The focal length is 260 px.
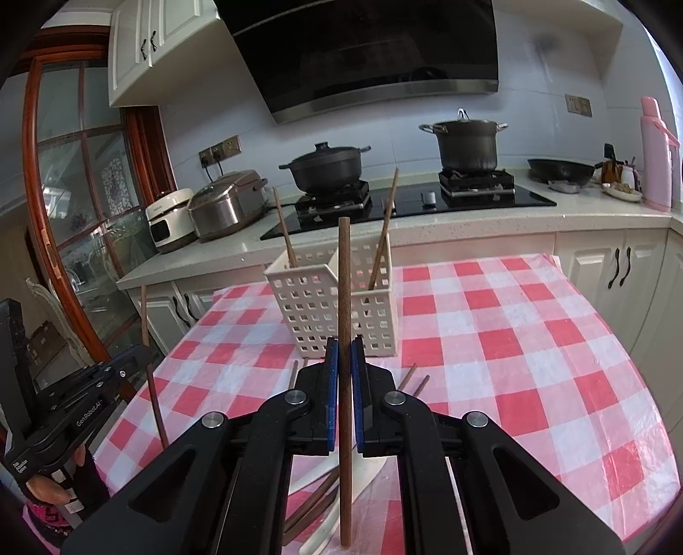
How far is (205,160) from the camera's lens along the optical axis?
43.21 inches

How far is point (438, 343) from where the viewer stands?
0.341m

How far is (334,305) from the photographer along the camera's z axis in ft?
1.029

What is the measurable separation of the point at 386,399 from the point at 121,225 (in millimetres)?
1694

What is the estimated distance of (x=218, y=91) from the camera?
35.94 inches

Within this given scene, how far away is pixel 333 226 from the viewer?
0.631 meters

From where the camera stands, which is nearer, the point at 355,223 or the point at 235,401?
the point at 235,401

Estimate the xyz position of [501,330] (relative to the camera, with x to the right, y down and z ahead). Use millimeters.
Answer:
(227, 69, 324)

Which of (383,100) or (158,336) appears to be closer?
(383,100)

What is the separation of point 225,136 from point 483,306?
1264mm

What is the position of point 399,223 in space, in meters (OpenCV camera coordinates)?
(0.121, -0.127, 0.551)

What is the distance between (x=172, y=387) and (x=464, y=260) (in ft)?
2.067

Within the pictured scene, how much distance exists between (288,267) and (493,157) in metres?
0.668

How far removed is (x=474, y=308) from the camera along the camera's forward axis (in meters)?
0.386

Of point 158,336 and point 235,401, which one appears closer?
point 235,401

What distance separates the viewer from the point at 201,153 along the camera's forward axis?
1081 mm

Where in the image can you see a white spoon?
(330, 524)

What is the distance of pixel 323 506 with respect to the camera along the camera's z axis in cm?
17.5
